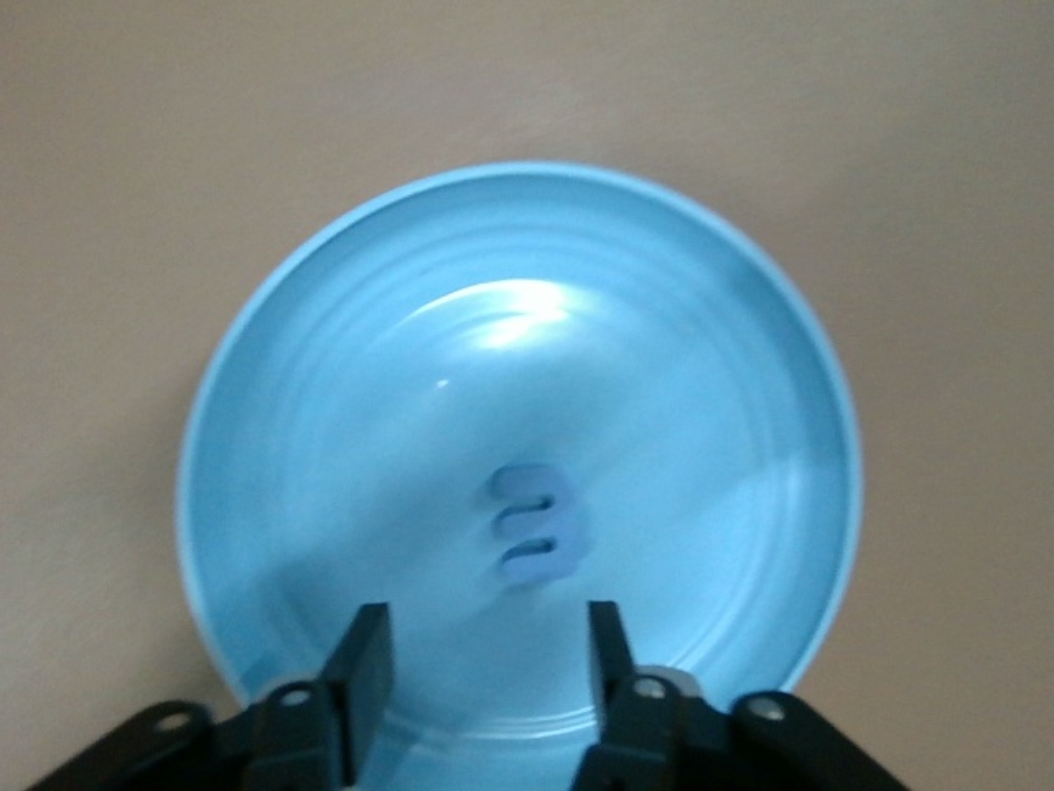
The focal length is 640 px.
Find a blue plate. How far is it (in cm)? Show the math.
Pixel: (330, 330)
Edges: (195, 620), (822, 333)
Size in the image = √((822 - 195)² + (620 - 333)²) = 690 px
Real size ≈ 19.4 cm
Distance = focal length · real size / size in the image = 640 · 19.4 / 690 = 18.0 cm
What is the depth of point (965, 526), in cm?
22.7
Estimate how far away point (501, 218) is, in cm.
18.2
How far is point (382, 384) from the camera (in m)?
0.19
